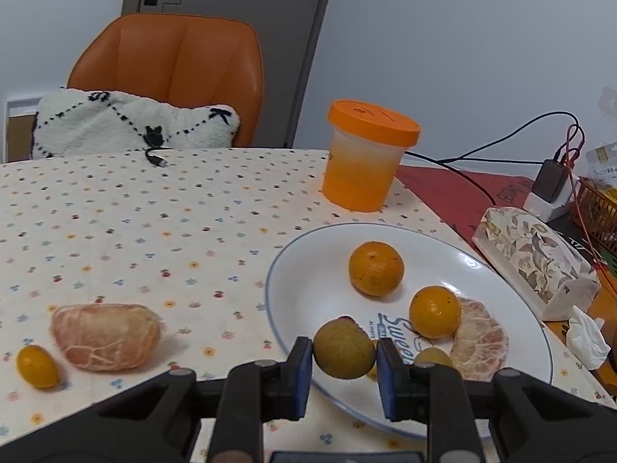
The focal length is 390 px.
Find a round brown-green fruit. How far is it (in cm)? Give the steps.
Location: (343, 348)
Edges: (320, 328), (366, 373)
Size in pixels = sqrt((366 - 320)**2 + (373 - 328)**2) = 64 px
Real size ~ 2.5 cm
Distance from the camera = focal length * real size / size in pixels = 390 * 2.5 / 64 = 15.2 cm
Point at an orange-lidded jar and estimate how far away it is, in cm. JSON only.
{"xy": [372, 137], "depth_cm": 37.7}
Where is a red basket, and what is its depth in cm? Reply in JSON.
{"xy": [610, 225], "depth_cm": 58.3}
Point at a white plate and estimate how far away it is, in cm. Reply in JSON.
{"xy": [308, 284], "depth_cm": 27.5}
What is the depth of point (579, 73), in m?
0.690
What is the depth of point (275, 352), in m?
0.241
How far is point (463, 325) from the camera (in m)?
0.282
